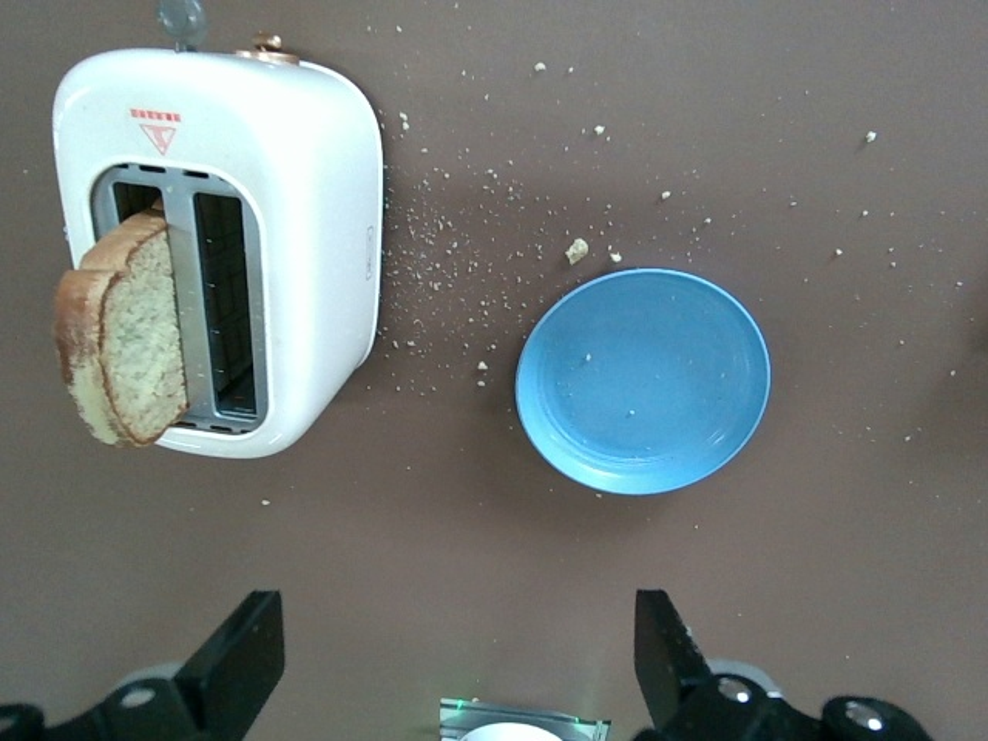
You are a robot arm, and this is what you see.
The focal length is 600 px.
Operator: Would nudging the toaster a little to the left in the camera's view make the gap between the toaster and the gripper smaller or larger?
1. larger 2. smaller
Robot: 1.
Operator: Would at least one of these be false in the camera view: 'the toaster is left of the gripper', 'the gripper is right of the toaster'?
1. yes 2. no
Robot: 2.
